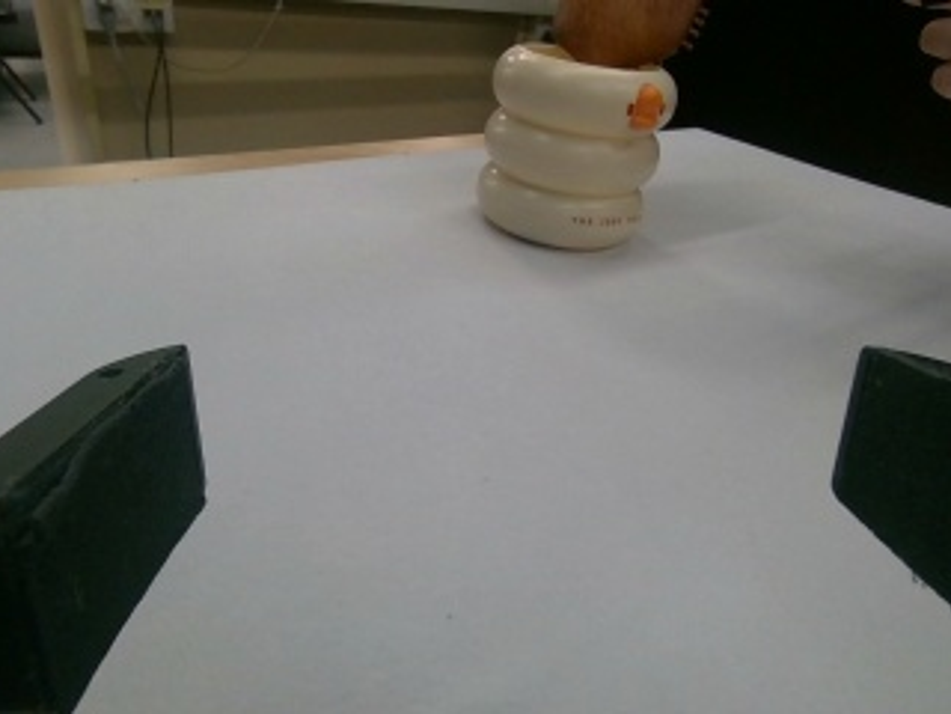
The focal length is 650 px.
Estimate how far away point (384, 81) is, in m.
1.676
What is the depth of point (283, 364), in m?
0.248
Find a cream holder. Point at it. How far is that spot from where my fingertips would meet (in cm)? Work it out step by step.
Where the fingertips would meet: pixel (507, 394), depth ≈ 11.2 cm
Cream holder: pixel (569, 132), depth ≈ 34.0 cm
Forward = object depth - fingertip depth = 34.0 - 11.2 = 22.8 cm
Right of the fingertips ≈ 5.5 cm
Down from the fingertips ≈ -12.5 cm
Distance = sqrt(forward^2 + right^2 + down^2) = sqrt(22.8^2 + 5.5^2 + (-12.5)^2) = 26.6 cm
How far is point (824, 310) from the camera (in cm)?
34.2
